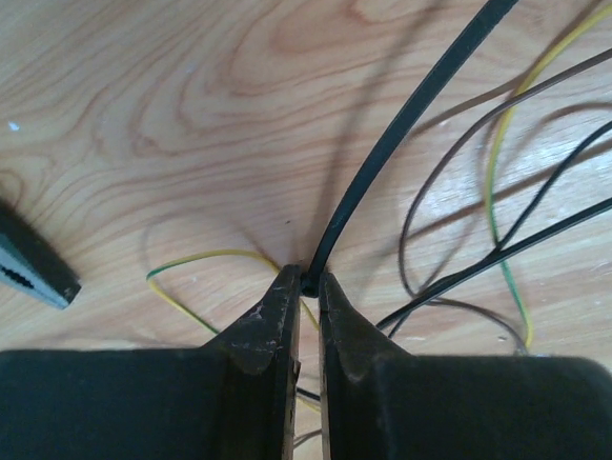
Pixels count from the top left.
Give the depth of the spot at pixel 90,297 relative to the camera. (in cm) 18.1
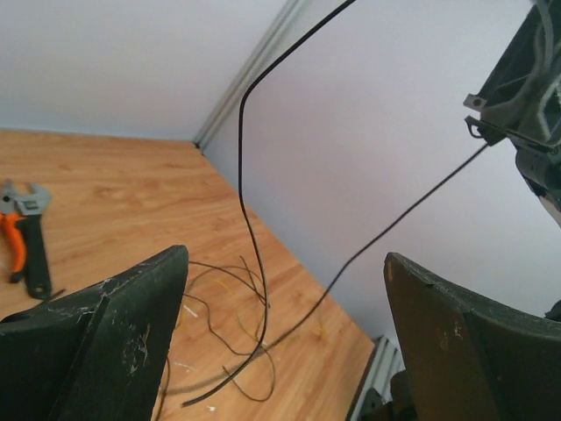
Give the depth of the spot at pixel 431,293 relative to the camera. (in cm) 9.9
